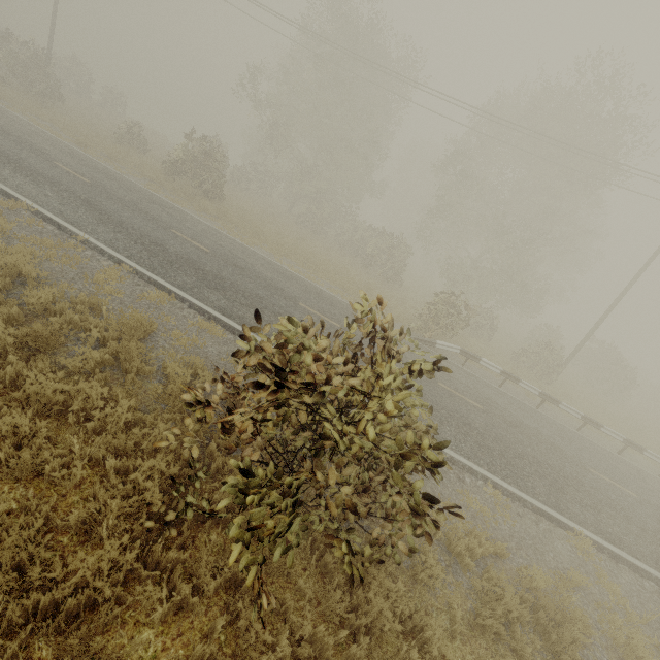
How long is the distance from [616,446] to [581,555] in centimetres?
1178

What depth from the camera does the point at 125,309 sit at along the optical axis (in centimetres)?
777

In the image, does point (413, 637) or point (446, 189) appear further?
point (446, 189)

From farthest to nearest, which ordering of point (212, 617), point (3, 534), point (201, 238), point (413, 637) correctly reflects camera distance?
point (201, 238), point (413, 637), point (212, 617), point (3, 534)

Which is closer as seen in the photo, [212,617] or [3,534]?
[3,534]

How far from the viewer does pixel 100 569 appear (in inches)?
136

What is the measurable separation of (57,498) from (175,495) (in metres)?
1.46

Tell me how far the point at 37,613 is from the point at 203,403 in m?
2.46

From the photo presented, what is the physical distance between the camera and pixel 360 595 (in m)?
4.48

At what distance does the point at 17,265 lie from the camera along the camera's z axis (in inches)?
265

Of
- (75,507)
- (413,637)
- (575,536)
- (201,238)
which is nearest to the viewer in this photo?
(75,507)

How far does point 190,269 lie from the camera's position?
10688 millimetres

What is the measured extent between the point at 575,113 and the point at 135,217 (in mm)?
25177

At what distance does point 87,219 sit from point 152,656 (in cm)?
1150

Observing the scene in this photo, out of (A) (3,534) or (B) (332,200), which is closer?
(A) (3,534)

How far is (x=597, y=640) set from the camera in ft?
19.1

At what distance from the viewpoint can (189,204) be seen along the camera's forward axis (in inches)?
717

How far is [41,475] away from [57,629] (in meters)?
1.84

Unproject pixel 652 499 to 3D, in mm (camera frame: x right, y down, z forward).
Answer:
(11368, 5984, 11641)

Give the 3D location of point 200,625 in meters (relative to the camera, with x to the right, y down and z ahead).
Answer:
(-1.48, 3.37, 3.77)

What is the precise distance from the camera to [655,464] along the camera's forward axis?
16.4 meters

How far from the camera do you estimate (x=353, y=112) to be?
23.2 meters
